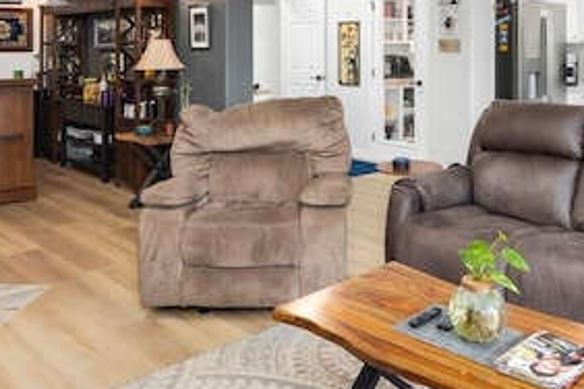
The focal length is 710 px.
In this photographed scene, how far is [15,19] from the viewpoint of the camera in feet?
25.8

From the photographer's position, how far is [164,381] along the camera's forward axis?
2793 mm

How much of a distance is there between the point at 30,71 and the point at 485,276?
7.19 meters

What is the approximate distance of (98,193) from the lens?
6353 mm

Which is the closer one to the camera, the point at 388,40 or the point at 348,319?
the point at 348,319

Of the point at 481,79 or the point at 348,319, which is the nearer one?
the point at 348,319

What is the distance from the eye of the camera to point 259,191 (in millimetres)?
3826

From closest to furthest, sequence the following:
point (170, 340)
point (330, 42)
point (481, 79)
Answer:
point (170, 340), point (481, 79), point (330, 42)

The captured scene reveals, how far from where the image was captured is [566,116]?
3.41m

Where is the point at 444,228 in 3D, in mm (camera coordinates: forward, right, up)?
(3258, 708, -155)

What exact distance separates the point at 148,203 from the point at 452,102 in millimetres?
4136

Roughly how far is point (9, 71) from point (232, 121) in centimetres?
498

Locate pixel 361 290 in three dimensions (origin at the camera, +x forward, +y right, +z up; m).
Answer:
(2.37, 0.23, -0.32)

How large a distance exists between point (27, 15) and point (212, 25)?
3.48 m

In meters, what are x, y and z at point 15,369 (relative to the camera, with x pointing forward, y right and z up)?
(2.97, -1.08, -0.68)

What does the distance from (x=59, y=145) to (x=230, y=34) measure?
330 cm

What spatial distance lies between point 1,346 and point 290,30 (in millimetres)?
6400

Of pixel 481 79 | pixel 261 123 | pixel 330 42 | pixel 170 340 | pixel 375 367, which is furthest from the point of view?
pixel 330 42

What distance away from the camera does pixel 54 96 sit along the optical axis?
777 centimetres

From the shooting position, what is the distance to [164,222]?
345 centimetres

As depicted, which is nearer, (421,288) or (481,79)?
(421,288)

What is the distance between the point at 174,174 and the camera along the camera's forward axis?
381 centimetres

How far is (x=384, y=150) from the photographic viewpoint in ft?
26.5
